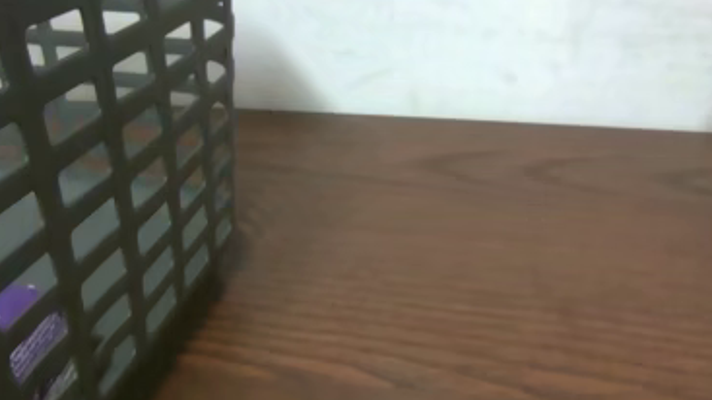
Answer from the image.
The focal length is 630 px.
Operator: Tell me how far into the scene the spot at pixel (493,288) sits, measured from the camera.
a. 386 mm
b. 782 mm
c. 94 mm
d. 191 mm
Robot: a
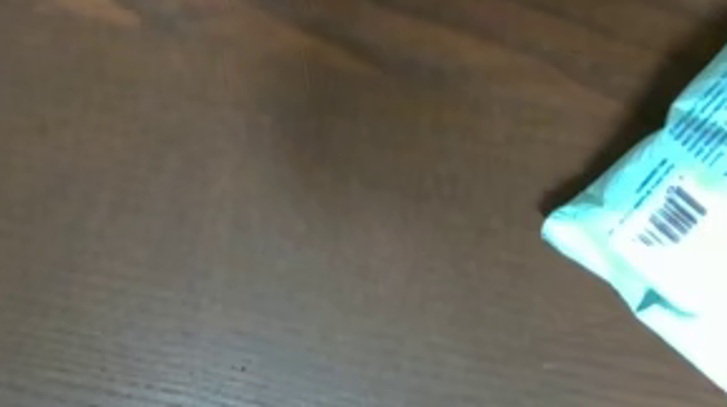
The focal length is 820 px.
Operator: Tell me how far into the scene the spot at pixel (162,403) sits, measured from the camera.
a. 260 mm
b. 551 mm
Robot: a
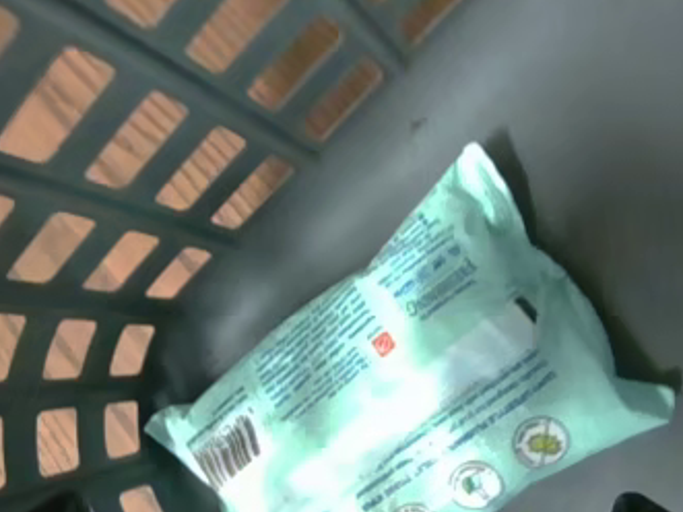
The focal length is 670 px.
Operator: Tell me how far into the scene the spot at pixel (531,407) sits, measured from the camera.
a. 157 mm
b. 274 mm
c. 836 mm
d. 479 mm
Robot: a
